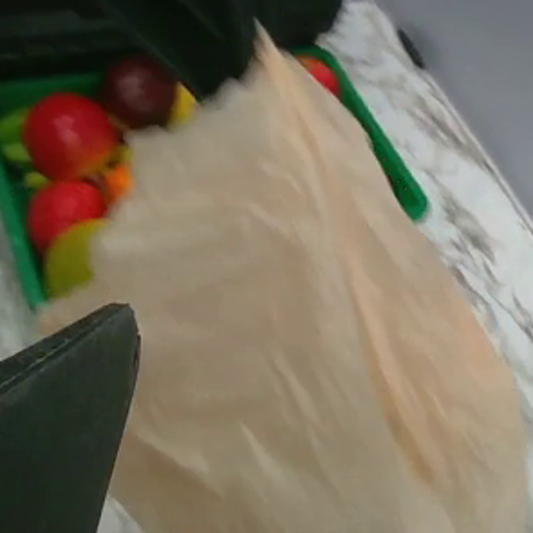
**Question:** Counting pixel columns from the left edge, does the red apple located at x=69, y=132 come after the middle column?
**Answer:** no

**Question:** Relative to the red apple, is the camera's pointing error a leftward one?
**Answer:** no

